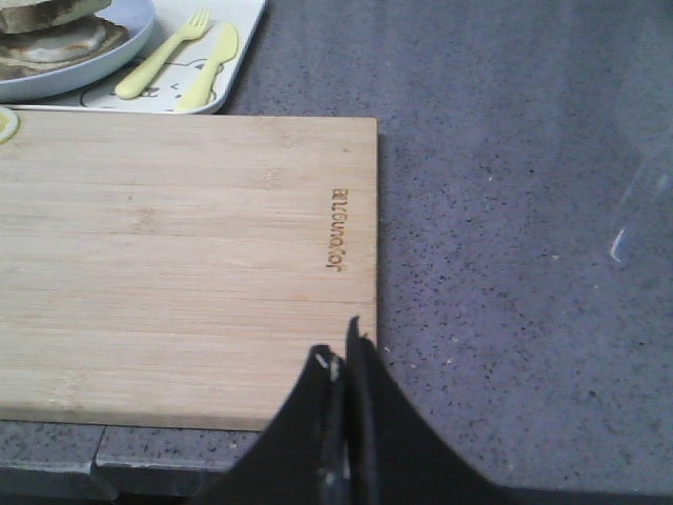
Q: distance from camera to the spot at [663, 462]?
Options: 23 cm | 41 cm | 7 cm | 13 cm
A: 23 cm
Q: Compared with the spot at [197, 91], is the spot at [573, 181] closer to the camera?
Options: Yes | No
A: Yes
Q: The spot at [413, 386] and the spot at [515, 60]: which is further from the camera?
Options: the spot at [413, 386] | the spot at [515, 60]
A: the spot at [515, 60]
Q: For my depth test, please say which of the spot at [426, 17] and the spot at [247, 374] is the farther object.
Options: the spot at [247, 374] | the spot at [426, 17]
A: the spot at [426, 17]
Q: What is the direct line distance between the spot at [515, 60] and the spot at [573, 181]?
Options: 37 cm | 18 cm | 161 cm | 77 cm
A: 18 cm
Q: Determine the distance from the spot at [247, 374] to the spot at [413, 386].
Options: 3 cm | 8 cm | 15 cm | 5 cm
A: 8 cm
